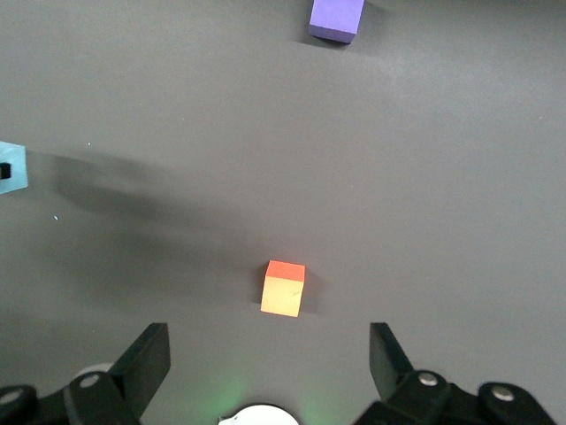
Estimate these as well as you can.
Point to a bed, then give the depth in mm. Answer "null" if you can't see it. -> null
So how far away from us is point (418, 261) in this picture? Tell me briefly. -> 560 millimeters from the camera.
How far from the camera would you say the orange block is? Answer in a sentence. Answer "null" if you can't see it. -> It's roughly 526 millimeters from the lens.
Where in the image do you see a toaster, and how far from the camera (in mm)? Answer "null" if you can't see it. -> null
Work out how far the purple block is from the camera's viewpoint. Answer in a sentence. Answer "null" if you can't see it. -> The purple block sits about 425 millimeters away.
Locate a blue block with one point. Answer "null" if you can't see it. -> (11, 166)
